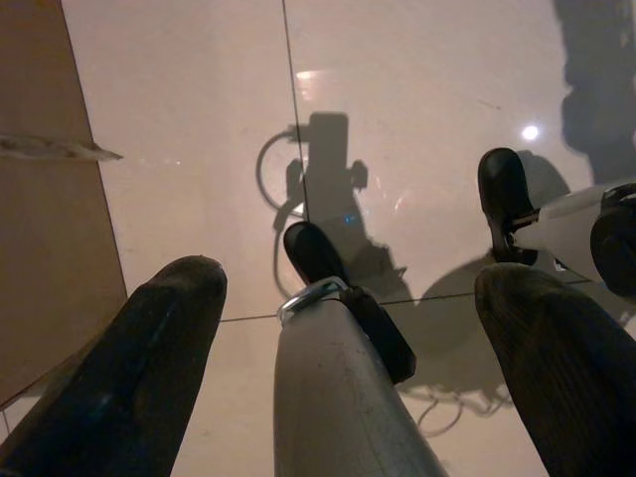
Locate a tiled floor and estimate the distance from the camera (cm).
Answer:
(417, 119), 59.3 cm
